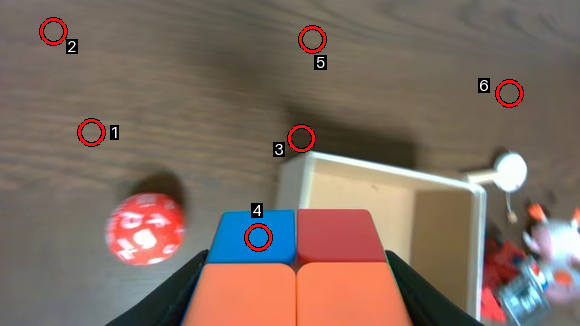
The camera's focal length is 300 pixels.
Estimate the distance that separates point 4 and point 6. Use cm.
52.4 cm

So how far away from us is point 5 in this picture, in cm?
37.2 cm

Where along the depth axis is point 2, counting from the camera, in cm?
29.5 cm

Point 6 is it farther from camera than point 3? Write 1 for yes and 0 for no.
1

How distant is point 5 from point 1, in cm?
27.1 cm

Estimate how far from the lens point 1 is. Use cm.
29.5 cm

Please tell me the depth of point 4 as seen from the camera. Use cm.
8.4 cm

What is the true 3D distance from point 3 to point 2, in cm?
28.0 cm

